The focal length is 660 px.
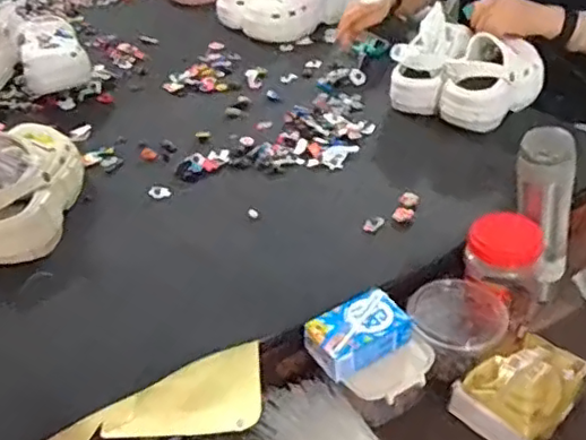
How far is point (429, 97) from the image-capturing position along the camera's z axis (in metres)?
1.072

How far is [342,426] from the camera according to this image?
29.07 inches

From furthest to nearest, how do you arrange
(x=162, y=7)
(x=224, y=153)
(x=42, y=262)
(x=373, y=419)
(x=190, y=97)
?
(x=162, y=7)
(x=190, y=97)
(x=224, y=153)
(x=42, y=262)
(x=373, y=419)

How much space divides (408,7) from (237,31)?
0.374m

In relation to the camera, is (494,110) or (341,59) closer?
(494,110)

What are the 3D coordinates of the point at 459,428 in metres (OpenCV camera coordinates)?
(0.188, 0.234, 0.750)

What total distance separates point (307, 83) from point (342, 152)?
261mm

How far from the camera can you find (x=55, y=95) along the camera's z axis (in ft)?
3.952

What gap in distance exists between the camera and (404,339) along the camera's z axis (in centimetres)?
75.4

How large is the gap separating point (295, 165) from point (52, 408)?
472 millimetres

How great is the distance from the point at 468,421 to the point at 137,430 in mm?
356

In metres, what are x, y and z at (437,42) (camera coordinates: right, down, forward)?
(0.233, -0.287, 1.067)

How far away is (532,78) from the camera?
1087 mm

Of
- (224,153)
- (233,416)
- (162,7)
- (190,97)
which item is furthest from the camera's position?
(162,7)

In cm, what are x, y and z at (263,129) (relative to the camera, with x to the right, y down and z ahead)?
(-4.9, -15.0, 109.7)

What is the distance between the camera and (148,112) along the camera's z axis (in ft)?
3.840

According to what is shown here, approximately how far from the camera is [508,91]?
1.043m

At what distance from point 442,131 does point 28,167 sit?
622mm

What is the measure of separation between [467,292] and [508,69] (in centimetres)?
41.6

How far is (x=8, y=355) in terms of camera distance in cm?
77.8

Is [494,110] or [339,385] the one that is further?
[494,110]

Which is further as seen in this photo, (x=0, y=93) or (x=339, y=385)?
(x=0, y=93)

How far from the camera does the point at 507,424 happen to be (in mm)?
707
